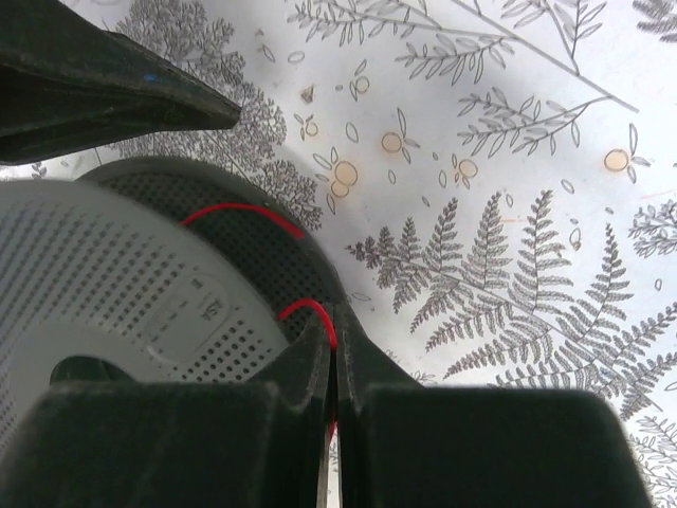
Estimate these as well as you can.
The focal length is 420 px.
[request] More than 0.2 m between the camera and pixel (208, 322)? Write 1 for yes and 0 for no.
[reply] 0
[request] Please determine whether pixel (148, 141) is closer to the camera than pixel (428, 121). Write 1 for yes and 0 for no.
[reply] 0
[request] What is the depth value of pixel (50, 25)? Tell me briefly.
[reply] Looks like 0.084 m.
[request] From pixel (182, 482), how far is pixel (331, 229)? Tell me briefly.
[reply] Best guess: 0.170 m.
[request] Work out which of pixel (182, 482) and pixel (331, 229) is closer to the camera. Answer in a sentence.
[reply] Pixel (182, 482) is the nearer one.
[request] Checking: how far is pixel (421, 231) from my camera right now? Answer in a sentence.
[reply] It's about 0.188 m away.
